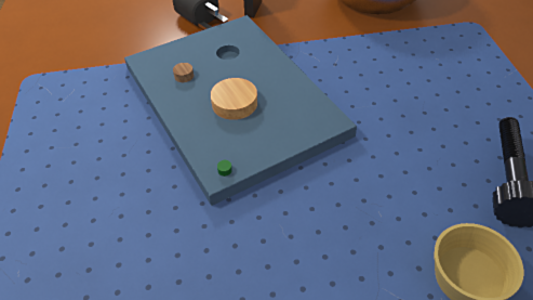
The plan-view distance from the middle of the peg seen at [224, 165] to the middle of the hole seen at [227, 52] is 153mm.
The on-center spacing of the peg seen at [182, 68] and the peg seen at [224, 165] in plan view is 126mm.
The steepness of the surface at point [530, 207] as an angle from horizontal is 90°.
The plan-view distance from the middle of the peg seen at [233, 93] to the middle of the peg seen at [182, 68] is 64mm.
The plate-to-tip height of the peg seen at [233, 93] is 13mm.
